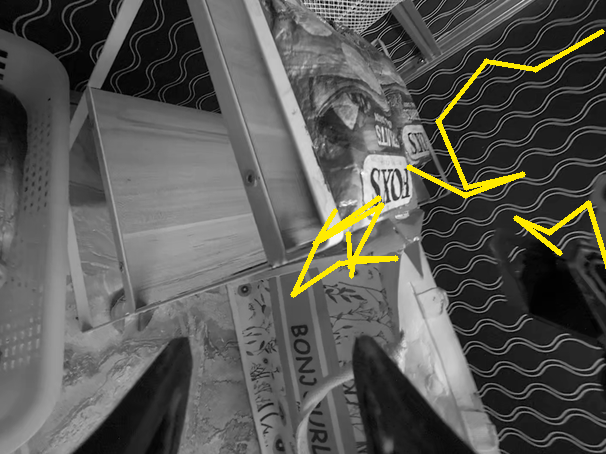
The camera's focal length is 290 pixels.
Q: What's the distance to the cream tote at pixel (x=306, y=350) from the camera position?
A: Its depth is about 40.0 centimeters.
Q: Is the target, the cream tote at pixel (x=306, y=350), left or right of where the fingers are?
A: Hmm, right.
